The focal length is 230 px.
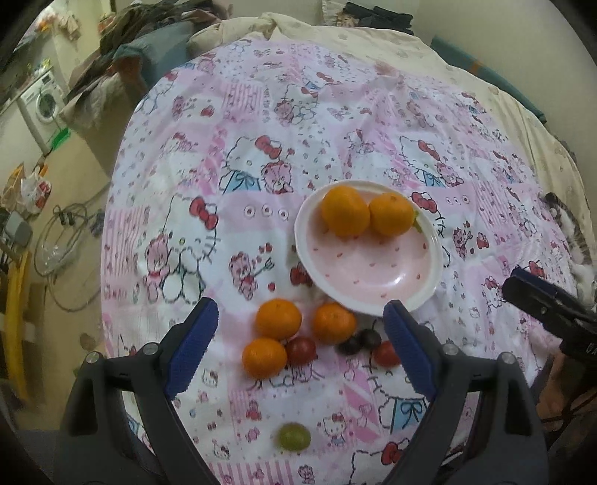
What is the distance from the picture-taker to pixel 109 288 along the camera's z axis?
0.777 ft

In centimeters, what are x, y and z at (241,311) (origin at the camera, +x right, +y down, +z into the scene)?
(-6.1, 7.5, 22.6)

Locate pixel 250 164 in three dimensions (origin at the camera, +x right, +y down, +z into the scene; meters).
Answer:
(-0.072, -0.111, 0.321)

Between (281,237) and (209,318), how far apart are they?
0.18 meters

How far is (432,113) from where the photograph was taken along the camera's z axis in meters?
0.47

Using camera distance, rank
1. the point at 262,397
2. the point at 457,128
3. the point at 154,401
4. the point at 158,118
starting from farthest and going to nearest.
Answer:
the point at 457,128 > the point at 158,118 > the point at 262,397 > the point at 154,401

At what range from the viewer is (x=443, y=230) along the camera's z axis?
0.984 ft

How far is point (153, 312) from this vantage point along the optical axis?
0.20 m

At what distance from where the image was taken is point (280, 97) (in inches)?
16.67

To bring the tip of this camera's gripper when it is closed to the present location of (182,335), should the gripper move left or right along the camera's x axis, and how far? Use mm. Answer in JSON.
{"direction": "left", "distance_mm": 46}

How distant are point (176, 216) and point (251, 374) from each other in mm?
195

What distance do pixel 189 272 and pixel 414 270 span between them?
27.1cm

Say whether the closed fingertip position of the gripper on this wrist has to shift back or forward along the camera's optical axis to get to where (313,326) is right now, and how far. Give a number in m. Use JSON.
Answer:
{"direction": "forward", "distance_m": 0.089}

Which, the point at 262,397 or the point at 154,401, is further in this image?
the point at 262,397

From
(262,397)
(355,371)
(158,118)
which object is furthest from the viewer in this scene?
(158,118)

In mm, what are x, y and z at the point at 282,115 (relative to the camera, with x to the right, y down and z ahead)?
(-35, -248, 413)

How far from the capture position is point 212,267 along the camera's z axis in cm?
23.9

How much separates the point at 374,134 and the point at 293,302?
35.2cm

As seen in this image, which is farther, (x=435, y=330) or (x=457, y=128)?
(x=457, y=128)

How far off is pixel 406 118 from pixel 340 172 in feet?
0.90

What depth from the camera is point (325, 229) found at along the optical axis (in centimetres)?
29.3

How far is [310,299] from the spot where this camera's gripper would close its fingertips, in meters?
0.12

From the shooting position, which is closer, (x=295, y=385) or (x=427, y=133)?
(x=295, y=385)

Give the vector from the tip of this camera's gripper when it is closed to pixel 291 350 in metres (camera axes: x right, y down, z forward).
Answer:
(-0.008, 0.072, 0.072)

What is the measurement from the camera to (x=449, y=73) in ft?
2.27

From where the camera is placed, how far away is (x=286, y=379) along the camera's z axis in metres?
0.20

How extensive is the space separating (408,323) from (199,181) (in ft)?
0.96
